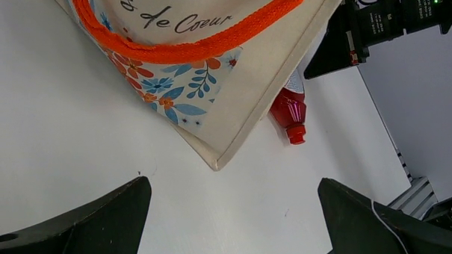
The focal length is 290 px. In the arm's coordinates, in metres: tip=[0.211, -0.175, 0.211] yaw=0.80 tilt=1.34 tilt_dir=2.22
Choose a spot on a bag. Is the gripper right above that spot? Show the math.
Bag: pixel (187, 57)
Going straight down, the gripper lands at: (127, 233)
Error right in the picture ≈ -0.013 m (measured parallel to the ground, though from here the point appears right of the landing spot)
Error up in the picture ≈ 0.120 m
Picture right, in the arm's axes = (cos(yaw), sin(yaw)) = (cos(0.80), sin(0.80)) = (0.697, 0.717)
Picture up, in the arm's axes = (-sin(yaw), cos(yaw)) = (-0.717, 0.697)
Move = error right × picture right + error up × picture up = -0.013 × (0.697, 0.717) + 0.120 × (-0.717, 0.697) = (-0.095, 0.074) m
Goal = tip + move = (0.211, -0.175) + (-0.095, 0.074) = (0.116, -0.101) m
Length of the move = √((-0.095)² + 0.074²) = 0.120 m
Lined up (within 0.02 m)? 0.120 ≥ 0.02, so no
